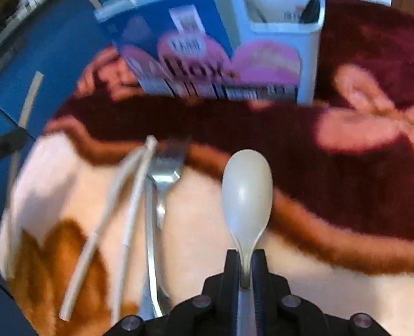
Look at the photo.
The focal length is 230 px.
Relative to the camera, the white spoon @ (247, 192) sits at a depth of 5 inches.
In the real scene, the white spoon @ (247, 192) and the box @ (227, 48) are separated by 4 inches, point to point.
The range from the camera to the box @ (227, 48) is 6 inches.
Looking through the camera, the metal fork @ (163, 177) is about 7 inches away.
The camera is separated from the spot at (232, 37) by 6 inches.
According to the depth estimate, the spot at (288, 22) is 7 inches from the camera.
